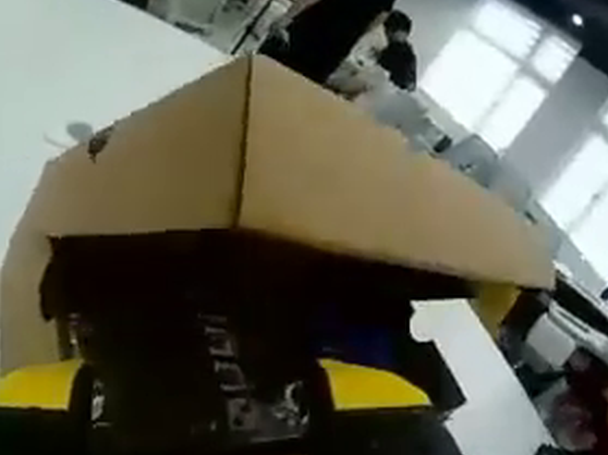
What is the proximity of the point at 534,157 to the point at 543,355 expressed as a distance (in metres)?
4.944

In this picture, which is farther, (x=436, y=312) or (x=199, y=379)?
(x=436, y=312)

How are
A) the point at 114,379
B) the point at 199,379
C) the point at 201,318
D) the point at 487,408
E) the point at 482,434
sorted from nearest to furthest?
1. the point at 114,379
2. the point at 199,379
3. the point at 201,318
4. the point at 482,434
5. the point at 487,408

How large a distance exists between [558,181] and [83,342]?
5011 millimetres

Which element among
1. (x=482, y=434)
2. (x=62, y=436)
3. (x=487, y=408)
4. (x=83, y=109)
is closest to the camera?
(x=62, y=436)

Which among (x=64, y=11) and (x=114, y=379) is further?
(x=64, y=11)

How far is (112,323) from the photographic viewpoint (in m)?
0.196

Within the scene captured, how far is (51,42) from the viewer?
49.2 centimetres

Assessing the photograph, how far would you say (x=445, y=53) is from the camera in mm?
5365

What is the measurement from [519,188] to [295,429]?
9.178 feet

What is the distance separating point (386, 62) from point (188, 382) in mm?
3345

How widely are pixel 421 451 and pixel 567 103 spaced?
5.330m

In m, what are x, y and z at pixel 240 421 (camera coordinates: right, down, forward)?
(-0.026, 0.094, 0.208)

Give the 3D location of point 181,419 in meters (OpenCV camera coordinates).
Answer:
(-0.049, 0.086, 0.187)

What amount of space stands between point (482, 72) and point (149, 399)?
5.651 meters

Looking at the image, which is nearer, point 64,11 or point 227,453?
point 227,453

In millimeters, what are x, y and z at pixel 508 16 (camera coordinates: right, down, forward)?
(2692, -2431, 4894)

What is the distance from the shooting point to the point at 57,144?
362mm

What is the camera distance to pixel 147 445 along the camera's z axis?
166 mm

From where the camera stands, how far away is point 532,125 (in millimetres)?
4573

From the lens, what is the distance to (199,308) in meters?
0.244

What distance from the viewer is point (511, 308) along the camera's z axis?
269mm

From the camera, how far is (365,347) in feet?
1.063
